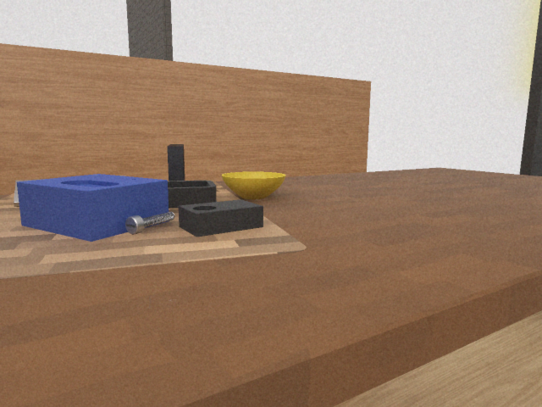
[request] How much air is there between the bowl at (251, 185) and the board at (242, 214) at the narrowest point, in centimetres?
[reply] 8.7
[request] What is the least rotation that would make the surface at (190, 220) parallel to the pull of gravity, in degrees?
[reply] 0
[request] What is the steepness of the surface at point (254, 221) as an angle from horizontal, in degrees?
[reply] 90
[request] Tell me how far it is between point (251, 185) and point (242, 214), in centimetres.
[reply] 13.5
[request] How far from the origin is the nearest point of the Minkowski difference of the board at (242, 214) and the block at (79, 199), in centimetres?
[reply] 2.4
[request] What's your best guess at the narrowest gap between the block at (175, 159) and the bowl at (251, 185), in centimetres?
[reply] 6.5
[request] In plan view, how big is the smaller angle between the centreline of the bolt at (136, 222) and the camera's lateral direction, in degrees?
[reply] 60
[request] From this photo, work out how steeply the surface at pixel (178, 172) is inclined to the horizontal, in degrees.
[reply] 90
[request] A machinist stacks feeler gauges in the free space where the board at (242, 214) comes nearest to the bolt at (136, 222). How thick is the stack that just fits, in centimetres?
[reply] 1.0
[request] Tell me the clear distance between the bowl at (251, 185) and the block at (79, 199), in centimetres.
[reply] 11.8
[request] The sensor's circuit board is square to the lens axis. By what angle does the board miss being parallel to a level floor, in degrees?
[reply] 80
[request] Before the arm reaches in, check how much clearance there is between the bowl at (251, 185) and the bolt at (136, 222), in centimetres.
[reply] 12.5
